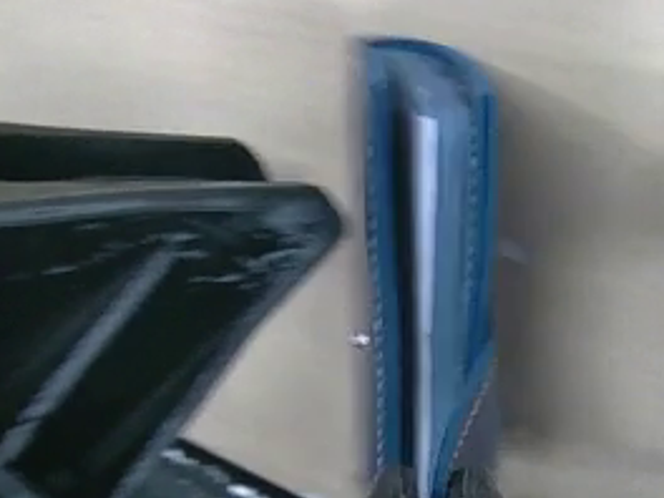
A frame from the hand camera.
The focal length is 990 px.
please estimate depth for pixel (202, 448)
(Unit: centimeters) Approx. 32.3 centimeters.
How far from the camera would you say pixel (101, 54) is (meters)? Approx. 0.299 meters.
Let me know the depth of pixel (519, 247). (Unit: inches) Approx. 8.7 inches.
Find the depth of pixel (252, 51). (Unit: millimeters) Approx. 259 millimeters.
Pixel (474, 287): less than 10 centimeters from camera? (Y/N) N.
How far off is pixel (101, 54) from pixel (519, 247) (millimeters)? Approx. 143 millimeters.
